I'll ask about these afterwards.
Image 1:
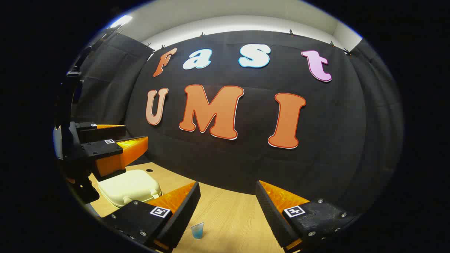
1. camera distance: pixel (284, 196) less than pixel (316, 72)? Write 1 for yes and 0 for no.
1
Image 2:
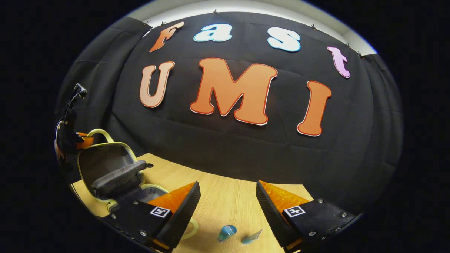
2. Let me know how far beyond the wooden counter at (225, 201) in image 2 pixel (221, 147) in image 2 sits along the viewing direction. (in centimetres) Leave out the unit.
14.7
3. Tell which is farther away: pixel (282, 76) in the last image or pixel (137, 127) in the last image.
pixel (137, 127) in the last image
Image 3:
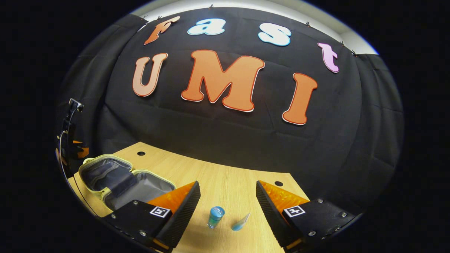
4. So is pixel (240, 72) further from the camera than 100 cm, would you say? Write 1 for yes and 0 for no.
0
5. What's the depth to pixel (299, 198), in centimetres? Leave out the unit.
7.9
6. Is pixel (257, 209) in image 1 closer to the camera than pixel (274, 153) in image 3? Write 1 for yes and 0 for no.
1
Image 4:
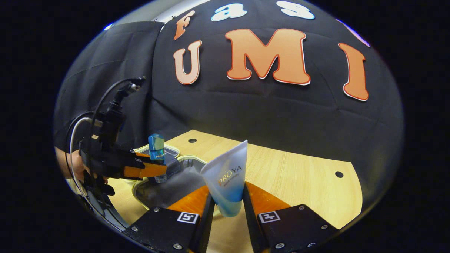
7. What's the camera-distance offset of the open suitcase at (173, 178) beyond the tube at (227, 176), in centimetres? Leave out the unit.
27.2
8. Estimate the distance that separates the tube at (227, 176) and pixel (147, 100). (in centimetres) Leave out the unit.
109.4
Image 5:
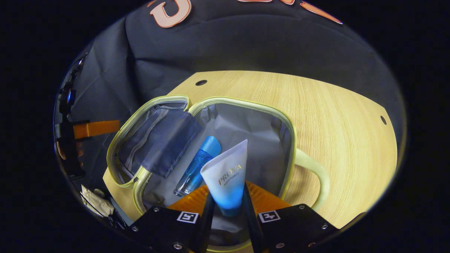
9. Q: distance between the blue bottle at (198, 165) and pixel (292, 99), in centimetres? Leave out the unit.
32.7
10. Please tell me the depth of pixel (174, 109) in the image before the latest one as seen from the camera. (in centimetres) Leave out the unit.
85.0
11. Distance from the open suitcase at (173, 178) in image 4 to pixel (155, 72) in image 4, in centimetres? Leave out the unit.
104.9
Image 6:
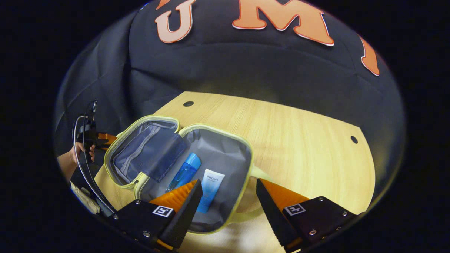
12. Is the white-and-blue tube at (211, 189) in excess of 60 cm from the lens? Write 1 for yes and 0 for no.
0
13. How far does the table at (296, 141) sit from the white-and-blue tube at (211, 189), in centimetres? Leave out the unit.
32.4
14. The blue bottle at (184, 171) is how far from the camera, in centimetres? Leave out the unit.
25.7
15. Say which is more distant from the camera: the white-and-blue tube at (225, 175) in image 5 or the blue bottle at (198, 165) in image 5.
blue bottle
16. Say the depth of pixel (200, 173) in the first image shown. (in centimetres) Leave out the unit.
69.1
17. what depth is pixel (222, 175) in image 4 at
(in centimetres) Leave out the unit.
9.5
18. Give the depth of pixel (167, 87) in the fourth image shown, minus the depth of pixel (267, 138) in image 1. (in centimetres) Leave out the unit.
26.3
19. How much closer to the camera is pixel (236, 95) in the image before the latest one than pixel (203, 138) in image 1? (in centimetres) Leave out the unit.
27.1
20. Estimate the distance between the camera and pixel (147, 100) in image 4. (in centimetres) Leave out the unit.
88.1
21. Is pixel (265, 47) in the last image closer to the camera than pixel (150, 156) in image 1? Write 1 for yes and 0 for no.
1
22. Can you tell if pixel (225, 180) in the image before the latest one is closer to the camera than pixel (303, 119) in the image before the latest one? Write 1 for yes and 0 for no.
1
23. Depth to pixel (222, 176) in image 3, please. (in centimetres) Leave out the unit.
57.7
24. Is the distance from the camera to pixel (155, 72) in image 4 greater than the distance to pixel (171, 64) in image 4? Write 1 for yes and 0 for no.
1
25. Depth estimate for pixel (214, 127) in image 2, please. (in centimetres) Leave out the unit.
55.4
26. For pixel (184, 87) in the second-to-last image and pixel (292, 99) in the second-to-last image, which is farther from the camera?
pixel (184, 87) in the second-to-last image
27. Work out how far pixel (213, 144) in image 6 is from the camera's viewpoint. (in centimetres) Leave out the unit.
34.8
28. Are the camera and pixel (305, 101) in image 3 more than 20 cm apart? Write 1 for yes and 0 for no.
1
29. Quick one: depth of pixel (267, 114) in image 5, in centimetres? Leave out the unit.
21.3
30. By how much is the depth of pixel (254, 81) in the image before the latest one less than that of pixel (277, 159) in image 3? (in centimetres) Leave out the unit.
20.9
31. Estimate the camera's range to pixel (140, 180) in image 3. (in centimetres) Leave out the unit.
34.9
